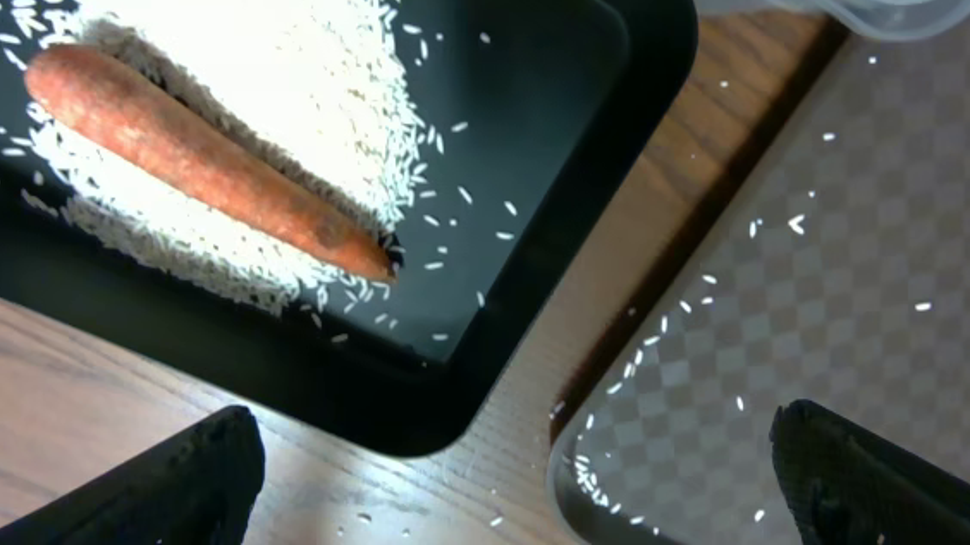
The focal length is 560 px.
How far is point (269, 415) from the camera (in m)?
0.239
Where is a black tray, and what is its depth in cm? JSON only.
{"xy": [561, 90], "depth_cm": 20.6}
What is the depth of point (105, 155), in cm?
19.8
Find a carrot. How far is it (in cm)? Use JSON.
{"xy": [98, 97], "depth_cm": 16.9}
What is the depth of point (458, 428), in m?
0.200
